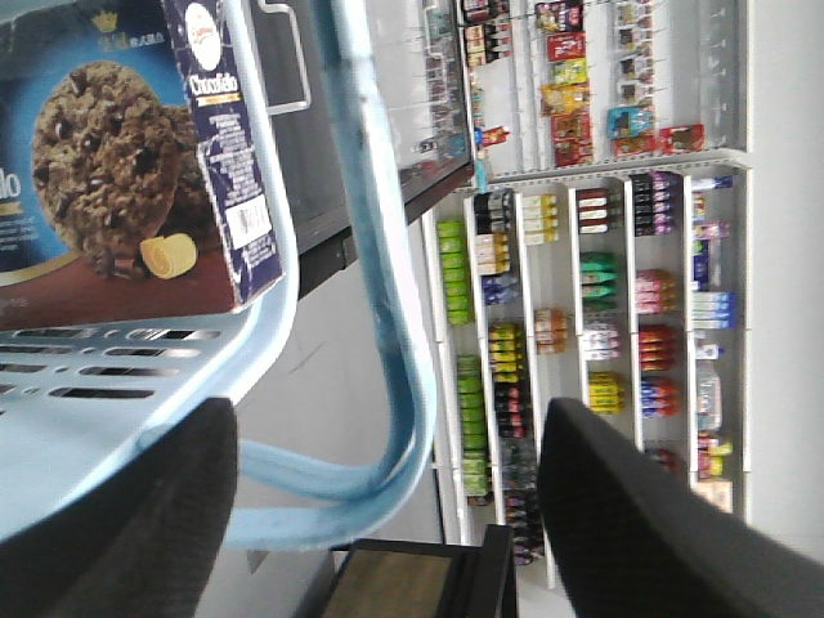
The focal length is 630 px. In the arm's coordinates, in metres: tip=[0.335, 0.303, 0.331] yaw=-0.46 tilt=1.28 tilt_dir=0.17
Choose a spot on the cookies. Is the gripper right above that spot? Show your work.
Cookies: pixel (129, 166)
Going straight down, the gripper lands: left of the picture
Offset right in the picture ≈ 0.065 m
Offset up in the picture ≈ 0.099 m
Picture right, in the arm's axes = (cos(yaw), sin(yaw)) = (cos(-0.46), sin(-0.46)) = (0.896, -0.444)
Picture up, in the arm's axes = (-sin(yaw), cos(yaw)) = (0.444, 0.896)
Move = offset right · picture right + offset up · picture up = 0.065 · (0.896, -0.444) + 0.099 · (0.444, 0.896) = (0.102, 0.060) m
Goal = tip + move = (0.335, 0.303) + (0.102, 0.060) = (0.437, 0.363) m
Distance to move = √(0.102² + 0.060²) = 0.118 m
Lined up (within 0.02 m)? 0.118 ≥ 0.02, so no
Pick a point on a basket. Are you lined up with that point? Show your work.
Basket: pixel (104, 372)
Going straight down, the gripper lands: left of the picture
Offset right in the picture ≈ 0.108 m
Offset up in the picture ≈ 0.026 m
Picture right, in the arm's axes = (cos(yaw), sin(yaw)) = (cos(-0.46), sin(-0.46)) = (0.896, -0.444)
Picture up, in the arm's axes = (-sin(yaw), cos(yaw)) = (0.444, 0.896)
Move = offset right · picture right + offset up · picture up = 0.108 · (0.896, -0.444) + 0.026 · (0.444, 0.896) = (0.108, -0.025) m
Goal = tip + move = (0.335, 0.303) + (0.108, -0.025) = (0.443, 0.278) m
Distance to move = √(0.108² + (-0.025)²) = 0.111 m
Lined up (within 0.02 m)? 0.111 ≥ 0.02, so no
